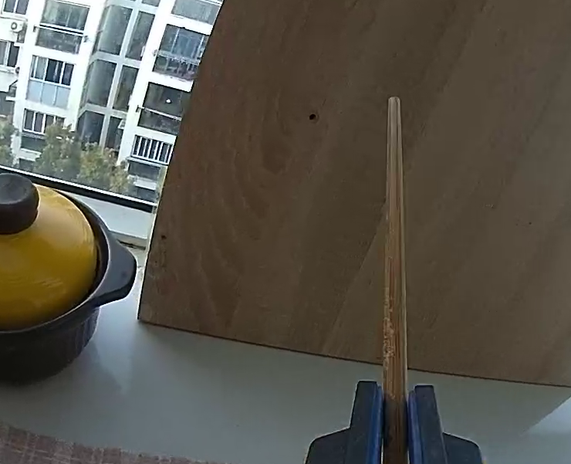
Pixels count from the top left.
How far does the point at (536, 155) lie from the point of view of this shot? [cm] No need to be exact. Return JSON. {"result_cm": 36}
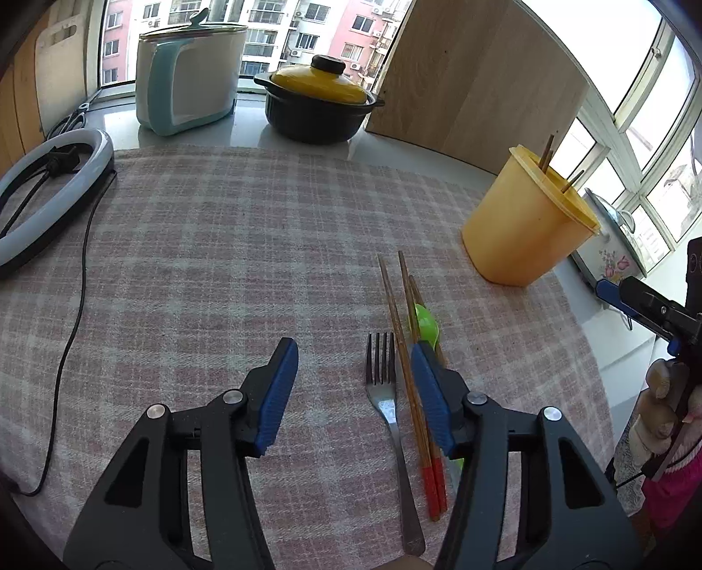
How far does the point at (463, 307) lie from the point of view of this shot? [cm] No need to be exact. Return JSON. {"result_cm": 26}
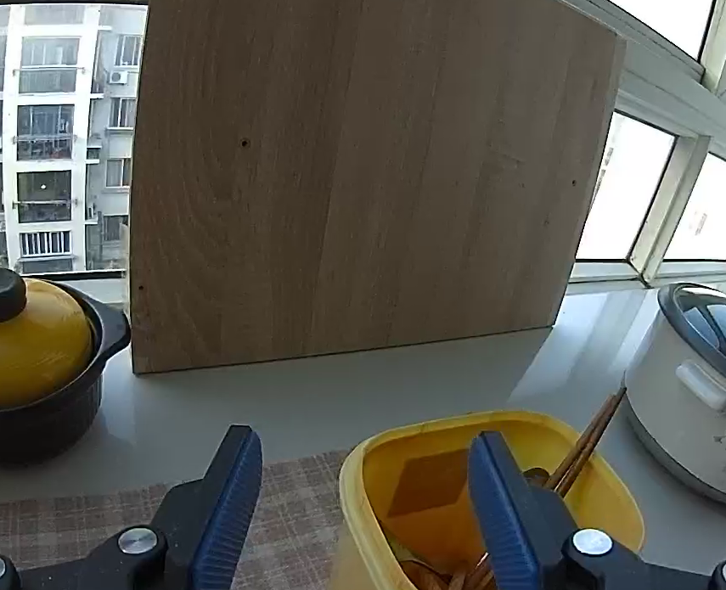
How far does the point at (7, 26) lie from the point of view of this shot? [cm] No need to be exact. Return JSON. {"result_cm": 35}
